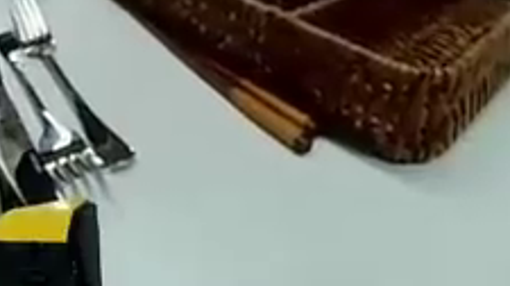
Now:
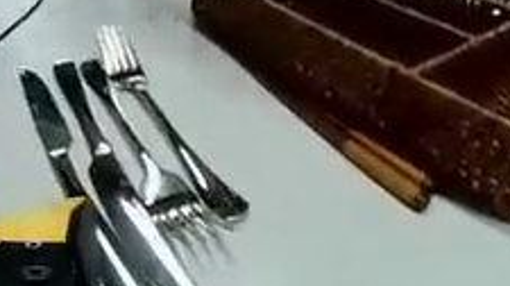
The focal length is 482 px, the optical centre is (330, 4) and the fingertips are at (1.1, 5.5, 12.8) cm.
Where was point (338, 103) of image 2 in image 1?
[230, 53]
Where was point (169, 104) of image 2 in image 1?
[71, 66]
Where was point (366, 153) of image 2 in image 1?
[251, 99]
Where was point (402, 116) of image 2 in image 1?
[285, 61]
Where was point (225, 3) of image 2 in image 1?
out of view
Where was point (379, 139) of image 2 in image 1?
[265, 85]
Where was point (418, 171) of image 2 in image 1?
[301, 114]
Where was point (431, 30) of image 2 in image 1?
out of view
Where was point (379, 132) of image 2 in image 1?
[265, 78]
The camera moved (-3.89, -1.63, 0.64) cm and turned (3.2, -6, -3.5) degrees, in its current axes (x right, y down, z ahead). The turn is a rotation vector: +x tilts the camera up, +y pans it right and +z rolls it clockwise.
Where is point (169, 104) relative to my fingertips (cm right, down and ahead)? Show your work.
Same point in image 1: (71, 66)
Lens distortion: too large to triangulate
Depth by eye ~ 29.2 cm
Right of the camera ~ -10.4 cm
Down from the camera ~ 6.4 cm
Offset = (right, down, depth) - fingertips = (-10.4, 6.4, 29.2) - (1.1, 5.5, 12.8) = (-11.5, 0.9, 16.4) cm
Is that point where the fingertips would close? no
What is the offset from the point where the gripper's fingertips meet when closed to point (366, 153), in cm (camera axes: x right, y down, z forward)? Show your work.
Same point in image 1: (251, 99)
Lens distortion: small
Without the rotation = (251, 99) rotated by (-3.2, 6, 3.5) degrees = (295, 122)
Disparity in x = 295 - 366 = -71 px
Pixels from centre = 295 - 330 = -35 px
Depth = (focal length * move right - pixels from centre * move ahead) / disparity = (482 * (-3.89) - (-35) * 0.64) / (-71) = (-1874.98 - (-22.4)) / (-71) = -1852.58 / (-71) = 26.1 cm
Right of the camera ~ 2.0 cm
Down from the camera ~ 8.4 cm
Offset = (right, down, depth) - fingertips = (2.0, 8.4, 26.1) - (1.1, 5.5, 12.8) = (0.9, 2.9, 13.3) cm
Is that point where the fingertips would close? no
